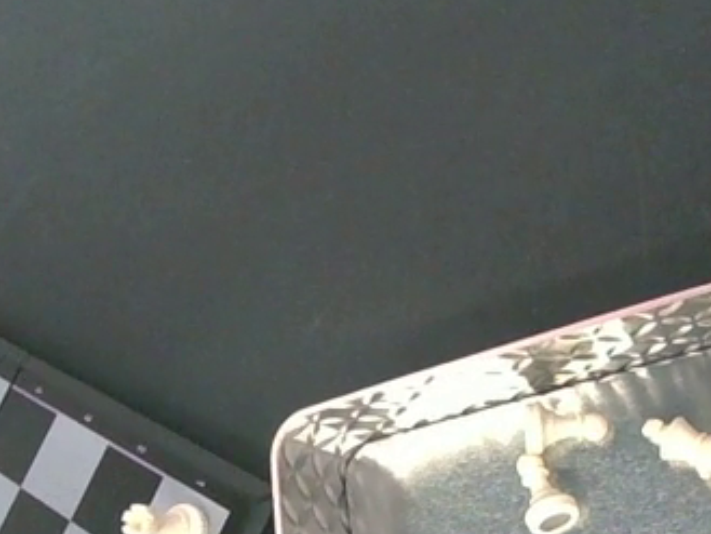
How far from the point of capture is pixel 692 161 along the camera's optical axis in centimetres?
27.2

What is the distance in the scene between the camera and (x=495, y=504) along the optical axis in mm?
255

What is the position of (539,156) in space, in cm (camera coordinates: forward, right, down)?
(29.9, 6.5, -3.8)

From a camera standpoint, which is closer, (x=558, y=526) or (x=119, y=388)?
(x=558, y=526)

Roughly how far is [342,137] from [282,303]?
2.80 inches

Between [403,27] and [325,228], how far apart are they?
0.292ft

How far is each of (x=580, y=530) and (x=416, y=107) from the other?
0.172 meters

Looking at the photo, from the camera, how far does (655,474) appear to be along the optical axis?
0.236 m

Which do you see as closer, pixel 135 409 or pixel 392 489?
pixel 392 489

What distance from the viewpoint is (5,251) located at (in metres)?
0.415

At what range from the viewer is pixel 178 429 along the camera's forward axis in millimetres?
327

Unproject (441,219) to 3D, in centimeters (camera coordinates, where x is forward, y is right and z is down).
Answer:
(30.8, 3.2, -1.6)

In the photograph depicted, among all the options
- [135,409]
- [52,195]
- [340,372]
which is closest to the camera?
[340,372]

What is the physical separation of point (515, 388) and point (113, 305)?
191 millimetres

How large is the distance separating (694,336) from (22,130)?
0.347m

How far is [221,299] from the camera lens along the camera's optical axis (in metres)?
0.342

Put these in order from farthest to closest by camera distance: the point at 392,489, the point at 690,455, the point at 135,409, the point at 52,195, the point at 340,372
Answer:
the point at 52,195 → the point at 135,409 → the point at 340,372 → the point at 392,489 → the point at 690,455

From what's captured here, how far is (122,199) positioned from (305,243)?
4.10 inches

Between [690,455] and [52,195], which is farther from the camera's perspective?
[52,195]

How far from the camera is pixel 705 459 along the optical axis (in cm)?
22.1

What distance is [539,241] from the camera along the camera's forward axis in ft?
0.941

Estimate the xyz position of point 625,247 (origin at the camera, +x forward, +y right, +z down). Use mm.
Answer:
(271, 88, -6)

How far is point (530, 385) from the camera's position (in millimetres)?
253
